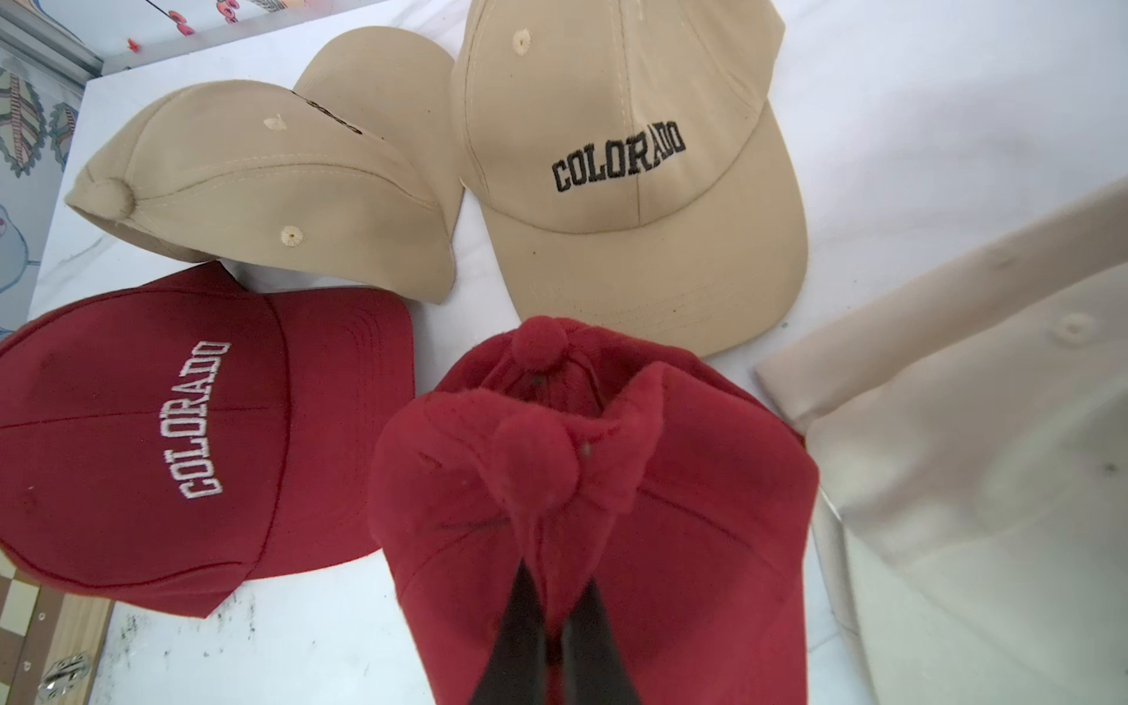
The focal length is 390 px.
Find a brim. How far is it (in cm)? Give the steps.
Pixel: (695, 280)
Edge pixels: (516, 307), (802, 207)
Size in the image = √((802 − 516)² + (307 − 207)²) = 303 px
Real size ≈ 16.2 cm
Depth = focal length × real size ÷ size in the image = 390 × 16.2 ÷ 303 = 20.9 cm
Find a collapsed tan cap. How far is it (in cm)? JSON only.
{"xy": [248, 172], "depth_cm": 17.2}
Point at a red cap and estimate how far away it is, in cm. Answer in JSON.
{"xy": [197, 402], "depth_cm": 19.2}
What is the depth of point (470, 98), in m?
0.190
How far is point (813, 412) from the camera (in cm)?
18.2
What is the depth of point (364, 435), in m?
0.212
